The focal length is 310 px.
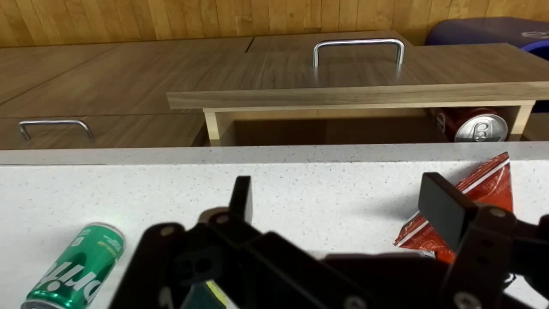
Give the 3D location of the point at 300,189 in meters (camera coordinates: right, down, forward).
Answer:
(0.025, 0.042, 0.341)

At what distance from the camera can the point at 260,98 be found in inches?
13.33

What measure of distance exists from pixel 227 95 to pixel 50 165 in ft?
0.70

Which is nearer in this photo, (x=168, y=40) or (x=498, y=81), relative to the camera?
(x=498, y=81)

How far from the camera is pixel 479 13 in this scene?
1003mm

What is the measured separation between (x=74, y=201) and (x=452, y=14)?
1.14 m

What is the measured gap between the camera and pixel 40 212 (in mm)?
385

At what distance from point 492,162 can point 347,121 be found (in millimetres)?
203

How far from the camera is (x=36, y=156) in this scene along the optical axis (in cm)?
36.5

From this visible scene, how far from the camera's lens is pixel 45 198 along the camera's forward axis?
1.225 feet

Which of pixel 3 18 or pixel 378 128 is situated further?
pixel 3 18

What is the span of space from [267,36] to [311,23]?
0.543 feet

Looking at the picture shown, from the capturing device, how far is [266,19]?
105.4 centimetres

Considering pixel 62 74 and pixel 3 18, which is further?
pixel 3 18

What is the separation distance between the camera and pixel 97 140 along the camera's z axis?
460 mm

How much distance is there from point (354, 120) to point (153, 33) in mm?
921

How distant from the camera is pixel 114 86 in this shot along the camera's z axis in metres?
0.67

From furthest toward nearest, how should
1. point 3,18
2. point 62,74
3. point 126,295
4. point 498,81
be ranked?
point 3,18, point 62,74, point 498,81, point 126,295

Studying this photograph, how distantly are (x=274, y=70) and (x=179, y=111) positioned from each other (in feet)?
0.72

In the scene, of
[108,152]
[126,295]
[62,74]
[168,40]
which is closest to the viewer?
[126,295]

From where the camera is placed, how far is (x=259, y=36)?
1.00m

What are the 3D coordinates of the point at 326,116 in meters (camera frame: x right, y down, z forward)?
(0.072, -0.050, 0.462)

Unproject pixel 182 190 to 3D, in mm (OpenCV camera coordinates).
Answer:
(-107, 44, 352)
